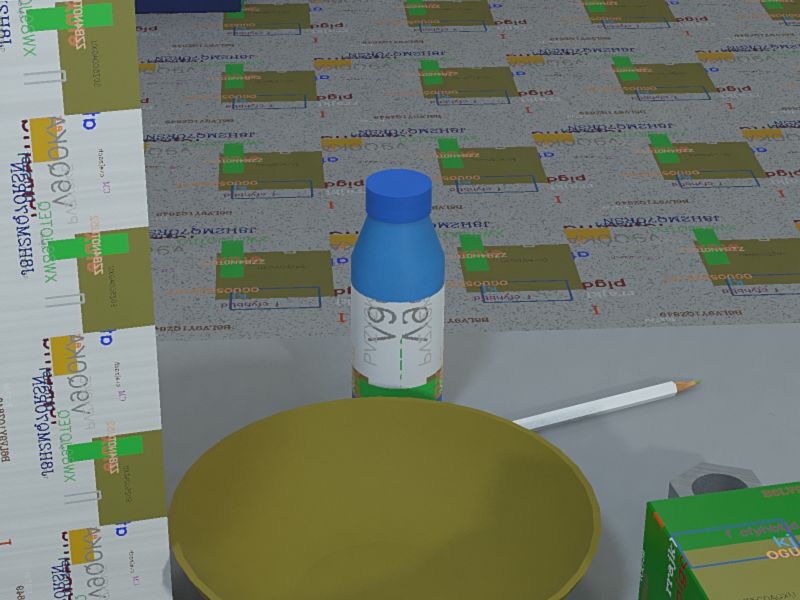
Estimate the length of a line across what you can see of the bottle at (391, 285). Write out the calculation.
Actual size ≈ 4.2 cm
Edge pixels: (351, 285), (444, 285)
Apparent size = 444 - 351 = 93 px
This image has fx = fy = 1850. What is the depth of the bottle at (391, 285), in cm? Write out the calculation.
Depth = focal length · actual size / apparent size = 1850 · 4.2 / 93 = 83.5 cm
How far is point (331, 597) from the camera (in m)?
0.759
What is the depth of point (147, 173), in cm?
292.4
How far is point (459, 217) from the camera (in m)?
2.796
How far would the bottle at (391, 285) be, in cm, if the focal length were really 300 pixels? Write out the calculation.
Depth = focal length · actual size / apparent size = 300 · 4.2 / 93 = 13.5 cm
